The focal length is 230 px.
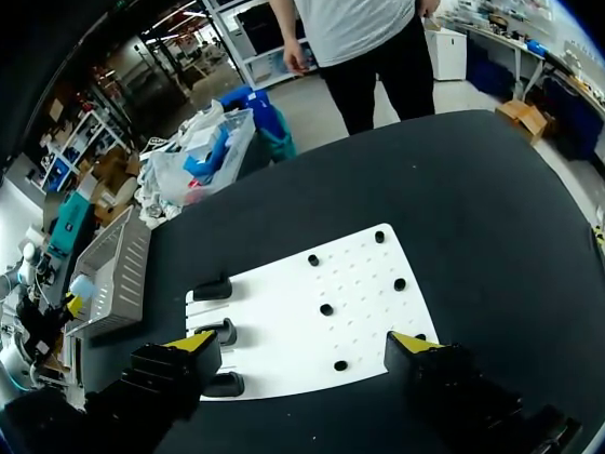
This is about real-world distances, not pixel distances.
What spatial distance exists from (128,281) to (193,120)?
860mm

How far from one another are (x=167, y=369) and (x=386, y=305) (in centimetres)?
20.4

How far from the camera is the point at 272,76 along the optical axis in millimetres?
2582

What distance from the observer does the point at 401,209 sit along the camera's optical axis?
27.4 centimetres

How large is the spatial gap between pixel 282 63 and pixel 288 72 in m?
0.166

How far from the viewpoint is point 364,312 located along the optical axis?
21.5 cm

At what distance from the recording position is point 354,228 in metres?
0.280

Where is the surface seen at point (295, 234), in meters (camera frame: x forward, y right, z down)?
(0.304, -0.009, 0.009)

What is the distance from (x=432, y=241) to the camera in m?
0.238

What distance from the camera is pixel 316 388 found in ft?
0.613

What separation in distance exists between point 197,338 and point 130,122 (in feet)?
12.480

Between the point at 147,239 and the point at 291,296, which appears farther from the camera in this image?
the point at 147,239

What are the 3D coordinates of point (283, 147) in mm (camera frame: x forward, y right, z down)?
(1261, -108, -462)

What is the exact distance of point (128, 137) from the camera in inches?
93.93

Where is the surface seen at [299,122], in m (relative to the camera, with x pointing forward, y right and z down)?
(1.914, -0.024, -0.949)

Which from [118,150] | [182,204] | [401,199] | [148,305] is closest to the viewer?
[401,199]

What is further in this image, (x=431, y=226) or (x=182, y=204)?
(x=182, y=204)

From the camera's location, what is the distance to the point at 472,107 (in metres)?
1.450

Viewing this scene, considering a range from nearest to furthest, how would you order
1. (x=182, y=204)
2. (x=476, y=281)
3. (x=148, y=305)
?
(x=476, y=281)
(x=148, y=305)
(x=182, y=204)

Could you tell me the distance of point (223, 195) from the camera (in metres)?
0.407

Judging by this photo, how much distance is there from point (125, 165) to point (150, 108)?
194.6cm

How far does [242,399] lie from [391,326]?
18.6cm

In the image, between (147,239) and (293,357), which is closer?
(293,357)
